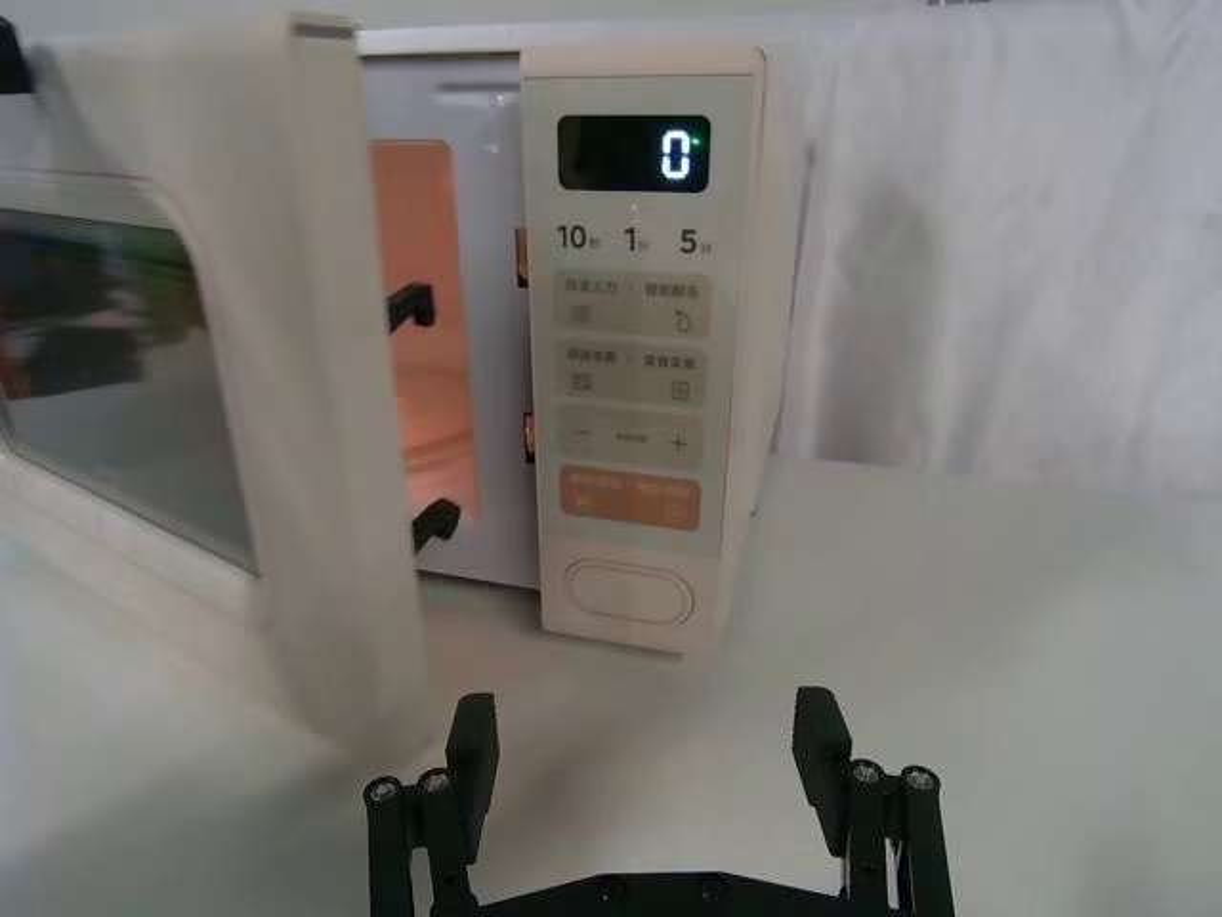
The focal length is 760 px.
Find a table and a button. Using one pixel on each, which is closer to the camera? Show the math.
Table: pixel (991, 629), depth ≈ 37.3 cm
Button: pixel (629, 593), depth ≈ 32.6 cm
Depths: 32.6 < 37.3
Closer to the camera: button
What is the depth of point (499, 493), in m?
0.33
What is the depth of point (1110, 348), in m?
0.55
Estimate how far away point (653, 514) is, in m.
0.31
